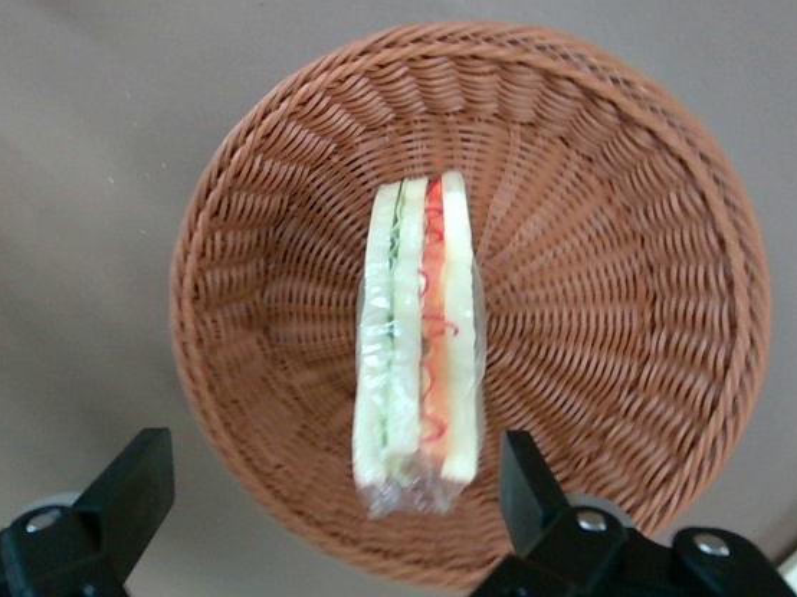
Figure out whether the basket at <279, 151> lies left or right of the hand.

Looks like left.

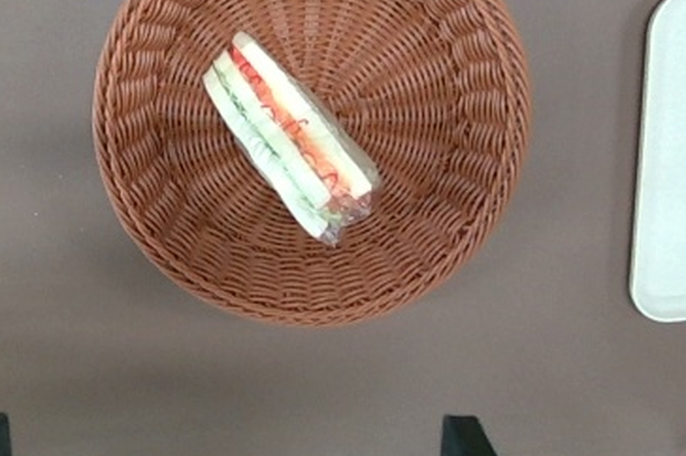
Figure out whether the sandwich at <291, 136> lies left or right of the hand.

Looks like right.

